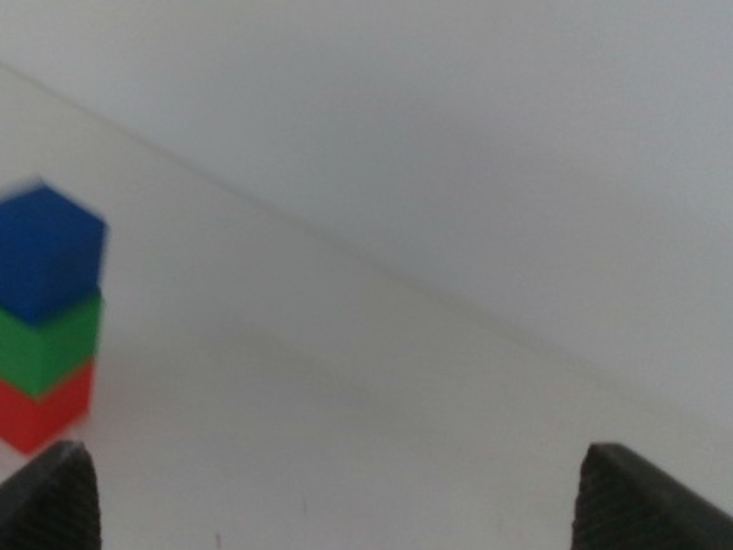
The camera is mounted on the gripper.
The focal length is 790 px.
jaw tips to the green cube located at (x=32, y=354) forward along the gripper's axis (inches) = 11.2
jaw tip to the blue cube located at (x=37, y=237) distance (inches) = 12.2
the green cube located at (x=32, y=354) left or right of hand = left
